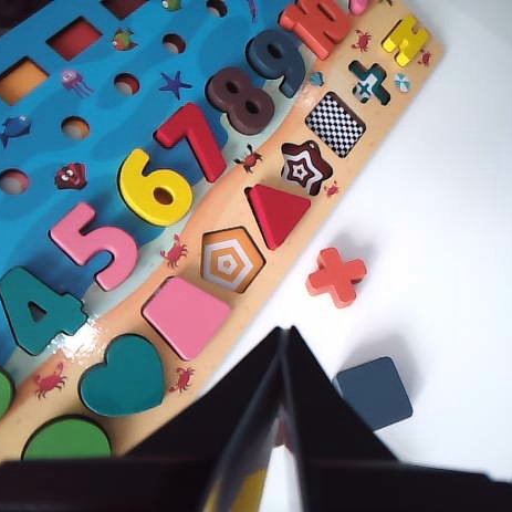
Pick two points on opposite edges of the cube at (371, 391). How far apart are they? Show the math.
Real span ~ 3.5 cm
Endpoints: (360, 364), (385, 426)
Span in the image = sqrt((385 - 360)**2 + (426 - 364)**2) = 67 px
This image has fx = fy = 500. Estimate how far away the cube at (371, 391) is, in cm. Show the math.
Depth = focal length * real span / span in the image = 500 * 3.5 / 67 = 26.1 cm
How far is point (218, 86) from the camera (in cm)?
29.9
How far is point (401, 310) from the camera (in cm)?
31.6
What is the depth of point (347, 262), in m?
0.307
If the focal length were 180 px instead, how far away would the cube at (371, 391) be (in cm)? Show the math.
Depth = focal length * real span / span in the image = 180 * 3.5 / 67 = 9.4 cm
